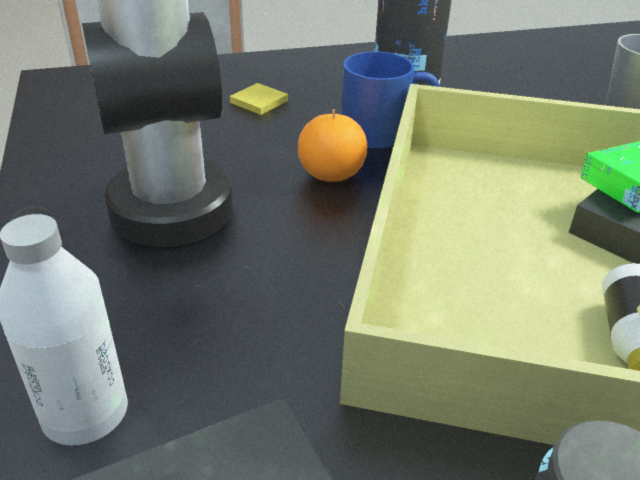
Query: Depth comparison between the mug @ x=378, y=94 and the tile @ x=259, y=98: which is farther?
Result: the tile
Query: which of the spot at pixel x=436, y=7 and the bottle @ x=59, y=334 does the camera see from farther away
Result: the spot at pixel x=436, y=7
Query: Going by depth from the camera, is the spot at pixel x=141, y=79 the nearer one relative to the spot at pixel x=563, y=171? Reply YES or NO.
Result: YES
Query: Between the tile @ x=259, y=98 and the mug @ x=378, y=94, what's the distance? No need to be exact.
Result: around 0.19 meters
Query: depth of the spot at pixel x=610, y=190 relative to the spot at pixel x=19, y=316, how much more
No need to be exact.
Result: around 0.25 meters
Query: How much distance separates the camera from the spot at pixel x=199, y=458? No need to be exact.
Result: around 0.42 meters
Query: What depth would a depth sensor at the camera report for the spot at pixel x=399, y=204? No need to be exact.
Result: around 0.67 meters
